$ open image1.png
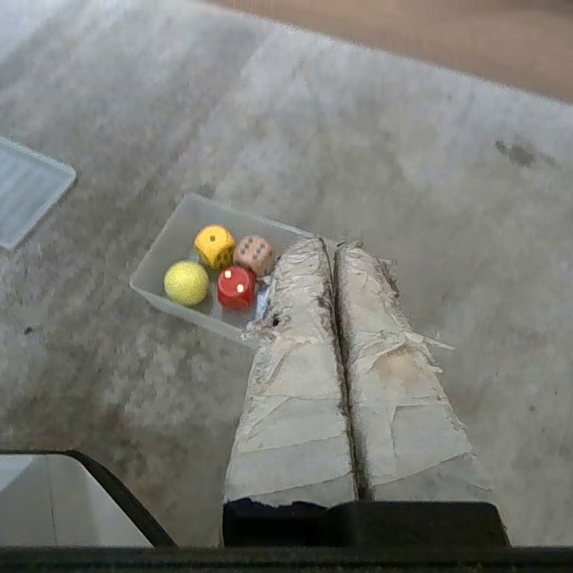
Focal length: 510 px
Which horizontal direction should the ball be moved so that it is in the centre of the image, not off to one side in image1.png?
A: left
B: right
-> B
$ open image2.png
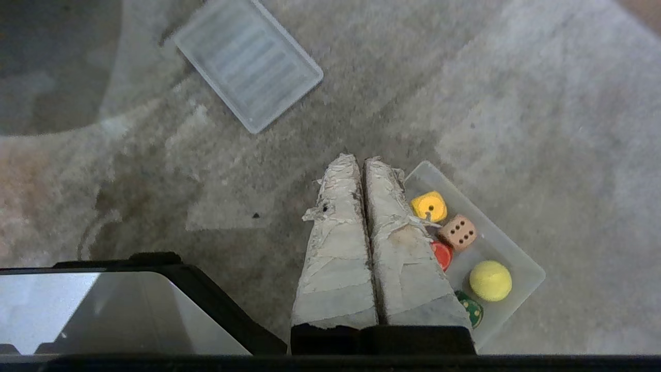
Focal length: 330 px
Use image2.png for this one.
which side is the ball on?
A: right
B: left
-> A
